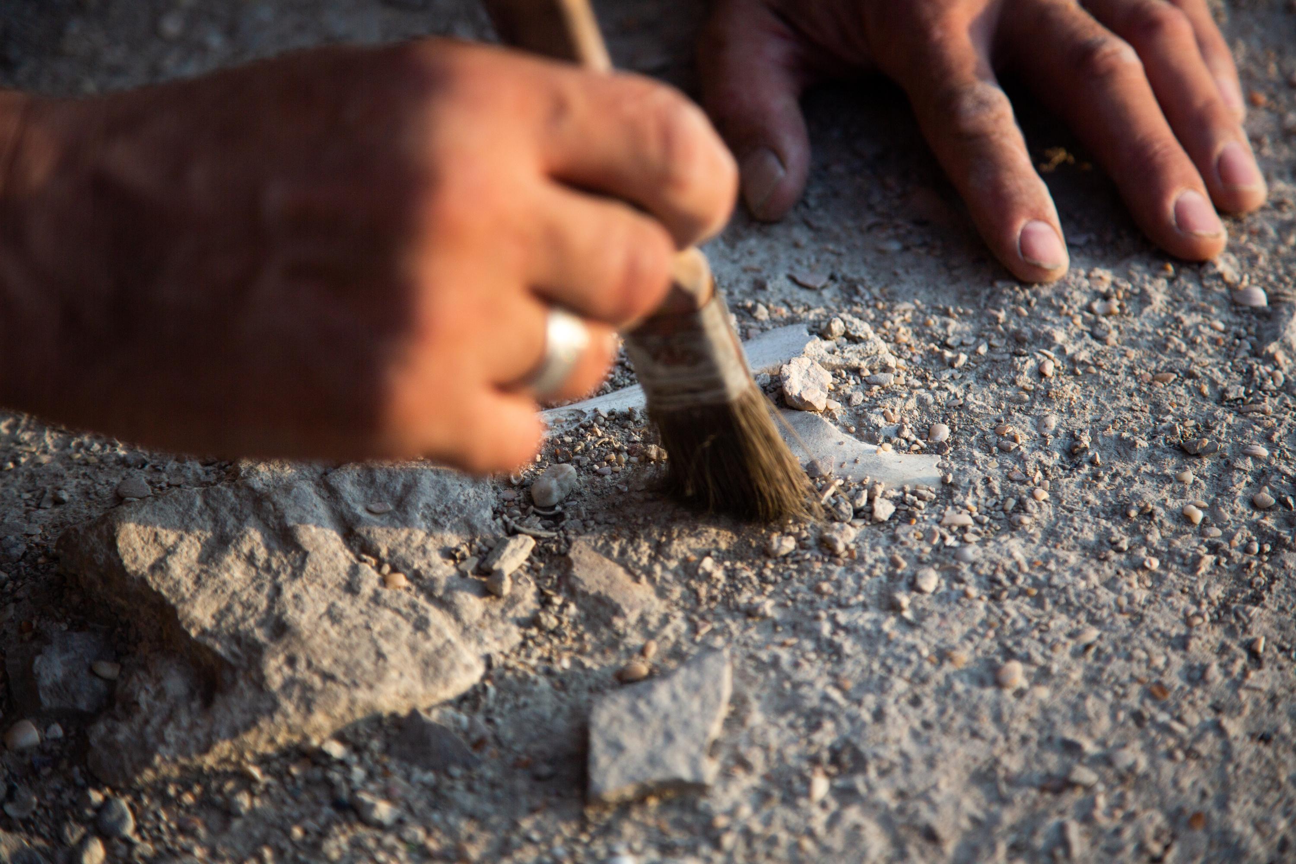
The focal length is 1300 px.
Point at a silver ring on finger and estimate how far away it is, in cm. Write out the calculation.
Location: (559, 353)
Opposite edges: (542, 401), (573, 315)
Apparent size = √((573 - 542)² + (401 - 315)²) = 91 px
True size ≈ 2.2 cm
Depth = focal length · true size / apparent size = 1300 · 2.2 / 91 = 31.4 cm
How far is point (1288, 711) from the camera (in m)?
0.366
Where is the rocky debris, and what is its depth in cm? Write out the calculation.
Location: (288, 608)
Opposite edges: (117, 685), (533, 592)
Apparent size = √((533 - 117)² + (685 - 592)²) = 426 px
True size ≈ 12.5 cm
Depth = focal length · true size / apparent size = 1300 · 12.5 / 426 = 38.1 cm
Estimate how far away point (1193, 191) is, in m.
0.509
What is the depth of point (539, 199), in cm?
29.8
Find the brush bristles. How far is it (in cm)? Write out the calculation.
Location: (735, 460)
Opposite edges: (653, 412), (818, 510)
Apparent size = √((818 - 653)² + (510 - 412)²) = 192 px
True size ≈ 5.9 cm
Depth = focal length · true size / apparent size = 1300 · 5.9 / 192 = 39.9 cm
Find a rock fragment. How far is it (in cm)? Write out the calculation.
Location: (660, 732)
Opposite edges: (590, 797), (730, 666)
Apparent size = √((730 - 590)² + (797 - 666)²) = 192 px
True size ≈ 5.2 cm
Depth = focal length · true size / apparent size = 1300 · 5.2 / 192 = 35.2 cm
